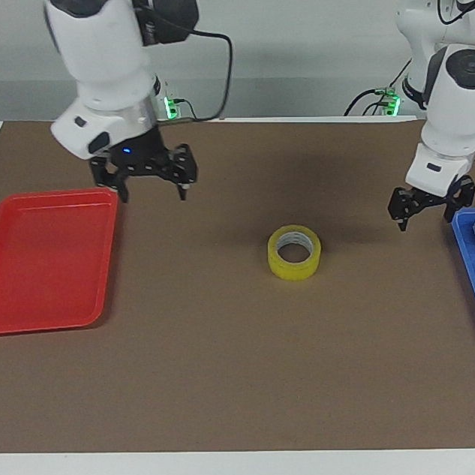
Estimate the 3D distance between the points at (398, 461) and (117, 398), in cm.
49.9
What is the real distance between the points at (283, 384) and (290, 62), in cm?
135.5
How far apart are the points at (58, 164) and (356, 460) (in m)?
0.940
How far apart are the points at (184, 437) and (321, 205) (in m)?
0.558
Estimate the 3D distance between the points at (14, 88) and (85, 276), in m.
1.315
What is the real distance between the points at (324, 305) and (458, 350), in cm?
26.9
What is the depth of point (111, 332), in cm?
89.4
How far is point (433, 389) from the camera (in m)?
0.843
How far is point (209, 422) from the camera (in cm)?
80.4
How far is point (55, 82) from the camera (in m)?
1.861
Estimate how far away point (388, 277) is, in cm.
97.6
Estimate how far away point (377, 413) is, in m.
0.818
